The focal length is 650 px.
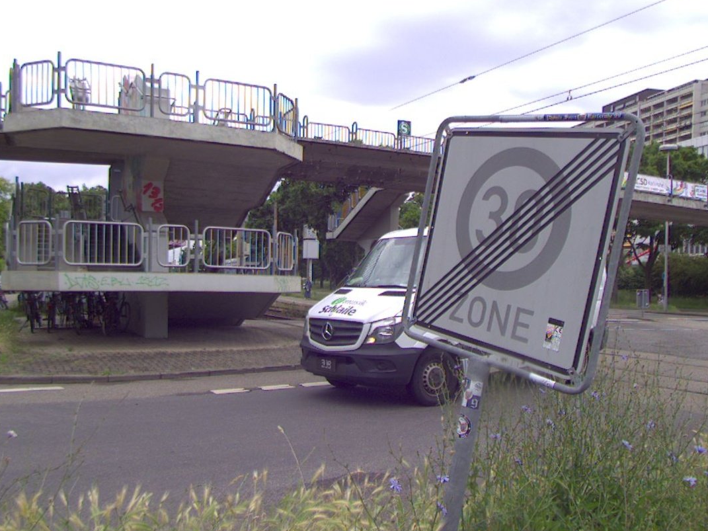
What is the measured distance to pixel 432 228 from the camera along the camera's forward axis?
2.71 meters

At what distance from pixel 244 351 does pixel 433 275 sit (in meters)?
9.82

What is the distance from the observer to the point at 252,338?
556 inches

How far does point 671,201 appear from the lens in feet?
111

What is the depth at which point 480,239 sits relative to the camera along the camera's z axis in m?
2.55

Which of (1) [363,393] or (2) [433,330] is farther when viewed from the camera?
(1) [363,393]

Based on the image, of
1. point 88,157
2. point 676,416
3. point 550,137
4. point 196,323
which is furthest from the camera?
point 88,157

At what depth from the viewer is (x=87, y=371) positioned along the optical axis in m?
9.59

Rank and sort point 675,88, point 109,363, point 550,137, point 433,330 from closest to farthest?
point 675,88 → point 550,137 → point 433,330 → point 109,363

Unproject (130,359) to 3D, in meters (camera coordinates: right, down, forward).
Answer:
(-3.70, 1.50, 10.62)

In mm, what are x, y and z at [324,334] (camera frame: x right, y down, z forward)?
(-386, 882, 8593)

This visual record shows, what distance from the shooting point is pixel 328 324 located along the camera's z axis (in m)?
8.64

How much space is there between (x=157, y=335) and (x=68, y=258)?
2.57 meters

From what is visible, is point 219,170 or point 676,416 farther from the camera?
point 219,170

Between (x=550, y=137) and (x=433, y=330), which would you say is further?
(x=433, y=330)

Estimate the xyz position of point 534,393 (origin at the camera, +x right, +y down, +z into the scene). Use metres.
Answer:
(2.39, 1.63, 8.66)

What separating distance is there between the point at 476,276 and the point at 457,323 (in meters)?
0.19

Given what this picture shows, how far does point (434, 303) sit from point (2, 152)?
72.0 feet

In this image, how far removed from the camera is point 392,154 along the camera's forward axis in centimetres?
2468

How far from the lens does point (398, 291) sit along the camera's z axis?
278cm

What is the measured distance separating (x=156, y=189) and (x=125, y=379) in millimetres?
6836

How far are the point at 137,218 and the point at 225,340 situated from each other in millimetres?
3580

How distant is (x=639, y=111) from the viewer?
217cm
